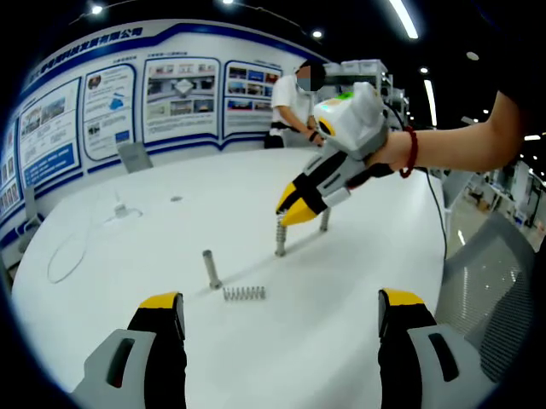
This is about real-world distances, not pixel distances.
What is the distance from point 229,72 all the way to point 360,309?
8.563ft

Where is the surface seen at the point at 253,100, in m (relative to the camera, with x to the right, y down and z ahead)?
(-0.341, -1.531, 2.226)

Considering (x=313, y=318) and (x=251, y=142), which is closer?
(x=313, y=318)

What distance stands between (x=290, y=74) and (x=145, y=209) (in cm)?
304.0

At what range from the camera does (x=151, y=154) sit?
1.643 metres

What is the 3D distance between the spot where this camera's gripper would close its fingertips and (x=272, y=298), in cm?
10.6

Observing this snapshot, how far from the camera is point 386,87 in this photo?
183.0 cm

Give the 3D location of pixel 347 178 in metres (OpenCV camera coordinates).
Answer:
(0.079, -0.034, 0.193)

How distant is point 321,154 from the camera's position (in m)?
0.242

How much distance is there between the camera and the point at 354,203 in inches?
18.80

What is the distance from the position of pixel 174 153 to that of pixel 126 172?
640mm

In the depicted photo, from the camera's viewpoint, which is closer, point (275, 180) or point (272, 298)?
point (272, 298)

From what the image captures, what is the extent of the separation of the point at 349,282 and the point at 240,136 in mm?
2466

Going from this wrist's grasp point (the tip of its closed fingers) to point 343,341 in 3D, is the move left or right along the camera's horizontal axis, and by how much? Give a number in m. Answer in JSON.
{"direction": "right", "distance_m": 0.068}

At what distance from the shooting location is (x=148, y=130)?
1501mm

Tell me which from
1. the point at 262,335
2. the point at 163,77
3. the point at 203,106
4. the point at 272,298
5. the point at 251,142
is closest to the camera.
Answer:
the point at 262,335

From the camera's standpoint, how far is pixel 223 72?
1.753 metres

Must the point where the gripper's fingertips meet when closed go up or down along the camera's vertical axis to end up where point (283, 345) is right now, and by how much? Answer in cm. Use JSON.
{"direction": "down", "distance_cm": 8.5}

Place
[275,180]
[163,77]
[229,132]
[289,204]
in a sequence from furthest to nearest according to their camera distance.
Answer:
[229,132], [163,77], [275,180], [289,204]

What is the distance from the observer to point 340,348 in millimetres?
142

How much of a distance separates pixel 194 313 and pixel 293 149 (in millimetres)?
1319

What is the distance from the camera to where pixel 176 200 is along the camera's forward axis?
17.55 inches

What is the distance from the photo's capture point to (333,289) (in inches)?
8.68

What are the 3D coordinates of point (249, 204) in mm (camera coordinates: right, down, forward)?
(-70, -12, 446)

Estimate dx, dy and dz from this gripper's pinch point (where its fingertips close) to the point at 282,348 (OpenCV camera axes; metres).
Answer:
(0.002, 0.086, 0.030)

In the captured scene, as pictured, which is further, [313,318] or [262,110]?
[262,110]

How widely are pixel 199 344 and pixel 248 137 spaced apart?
259.5 cm
